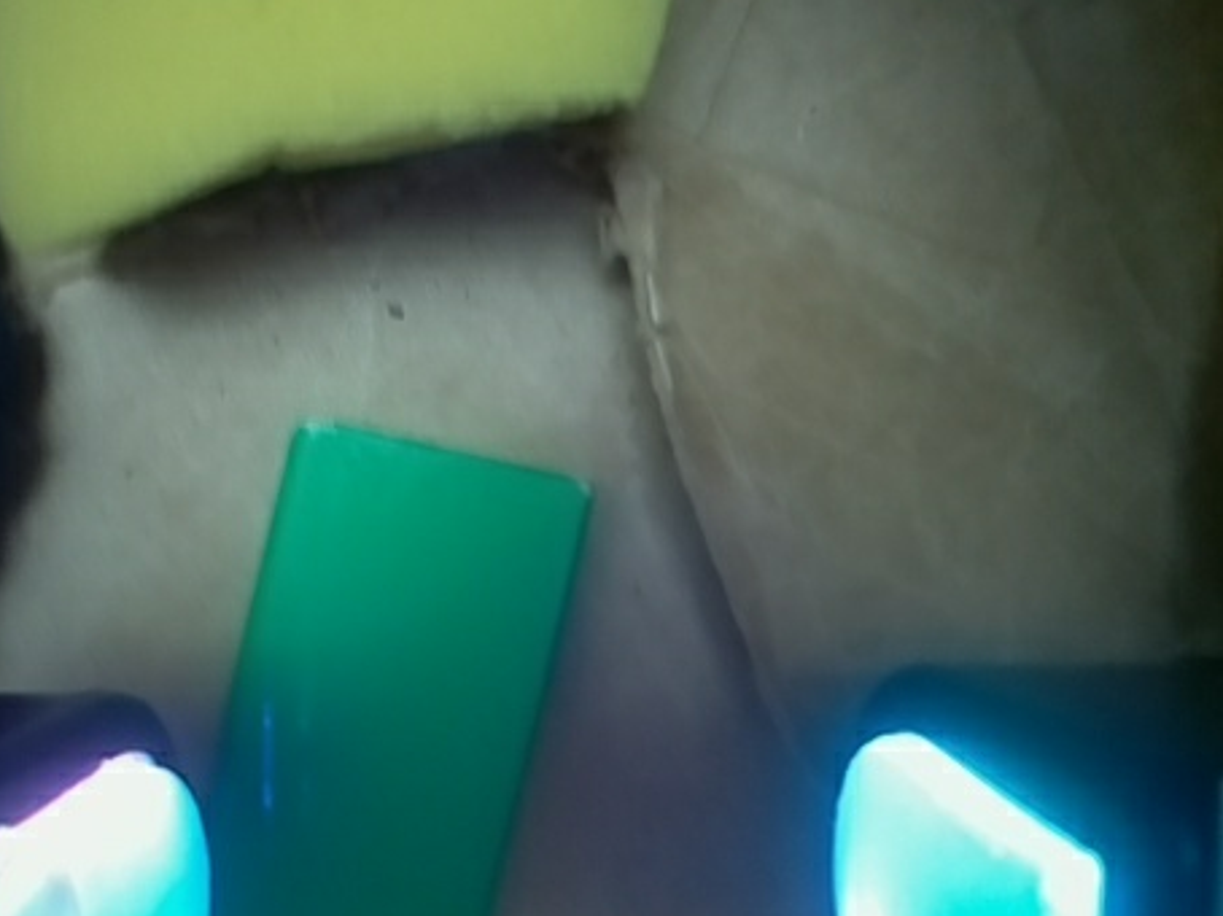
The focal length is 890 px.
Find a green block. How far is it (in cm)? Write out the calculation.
Pixel: (416, 575)
Edges: (230, 716), (518, 786)
Apparent size = sqrt((518 - 230)^2 + (786 - 716)^2) = 296 px
Real size ≈ 2.8 cm
Distance = focal length * real size / apparent size = 890 * 2.8 / 296 = 8.4 cm
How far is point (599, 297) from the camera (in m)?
0.095
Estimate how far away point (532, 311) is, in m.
0.095
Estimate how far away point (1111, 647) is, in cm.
9.4
